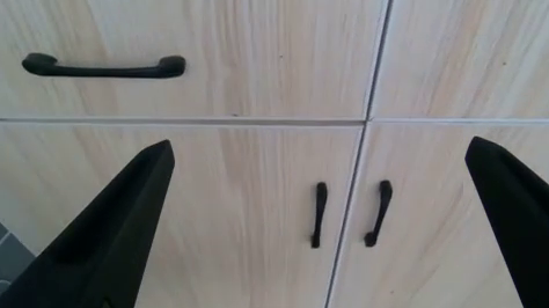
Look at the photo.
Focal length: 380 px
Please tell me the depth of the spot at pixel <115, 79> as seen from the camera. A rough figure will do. around 31 cm
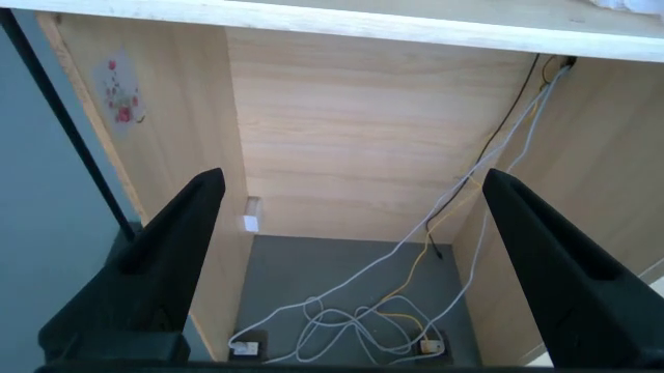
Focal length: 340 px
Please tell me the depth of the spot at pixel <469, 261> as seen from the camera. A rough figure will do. around 118 cm
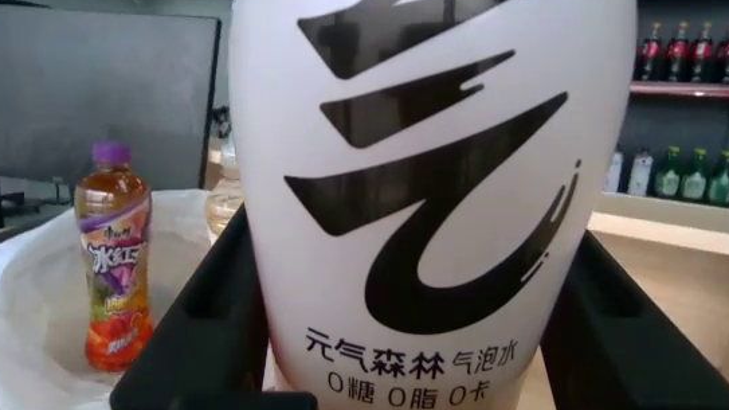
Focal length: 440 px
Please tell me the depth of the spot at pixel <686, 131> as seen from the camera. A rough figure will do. around 164 cm
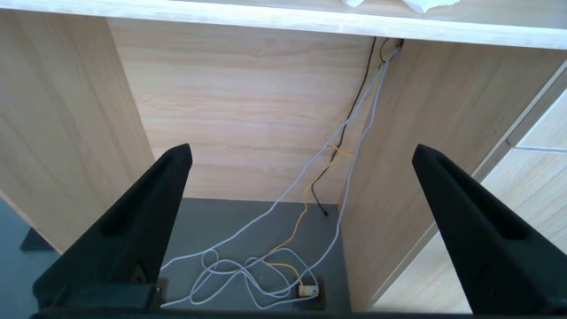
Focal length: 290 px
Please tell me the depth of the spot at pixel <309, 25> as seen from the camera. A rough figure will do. around 25 cm
